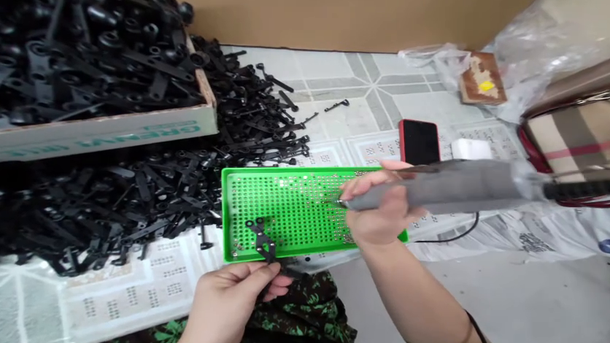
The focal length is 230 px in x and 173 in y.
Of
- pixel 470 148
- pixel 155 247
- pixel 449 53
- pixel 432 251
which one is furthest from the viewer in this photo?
pixel 432 251

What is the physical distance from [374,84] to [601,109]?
39.2 cm

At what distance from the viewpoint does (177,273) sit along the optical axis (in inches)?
10.67

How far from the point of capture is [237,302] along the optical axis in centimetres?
20.7

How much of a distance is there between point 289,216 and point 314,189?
62 mm

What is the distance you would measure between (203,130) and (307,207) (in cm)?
18.7

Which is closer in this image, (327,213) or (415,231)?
(327,213)

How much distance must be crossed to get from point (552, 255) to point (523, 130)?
0.541m

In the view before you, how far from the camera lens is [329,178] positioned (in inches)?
13.49

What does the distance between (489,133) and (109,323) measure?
719mm

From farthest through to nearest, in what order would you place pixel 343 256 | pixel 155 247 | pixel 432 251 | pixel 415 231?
1. pixel 432 251
2. pixel 415 231
3. pixel 343 256
4. pixel 155 247

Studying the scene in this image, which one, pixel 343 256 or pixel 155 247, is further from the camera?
pixel 343 256

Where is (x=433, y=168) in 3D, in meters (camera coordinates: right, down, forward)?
(0.098, -0.002, 0.170)

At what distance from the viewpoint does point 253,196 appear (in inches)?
12.14

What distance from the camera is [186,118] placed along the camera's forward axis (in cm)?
17.0

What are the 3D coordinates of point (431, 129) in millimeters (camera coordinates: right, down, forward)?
(249, -109, 445)

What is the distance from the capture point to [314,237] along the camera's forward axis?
12.18 inches

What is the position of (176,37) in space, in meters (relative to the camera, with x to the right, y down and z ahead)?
(-0.088, -0.122, 0.164)

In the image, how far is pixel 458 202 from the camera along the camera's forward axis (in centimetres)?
15.3

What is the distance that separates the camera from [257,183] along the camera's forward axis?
31.6 centimetres

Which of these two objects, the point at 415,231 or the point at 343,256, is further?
the point at 415,231

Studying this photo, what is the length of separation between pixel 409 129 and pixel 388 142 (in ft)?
0.252

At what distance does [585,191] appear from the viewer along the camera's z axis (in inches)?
4.46
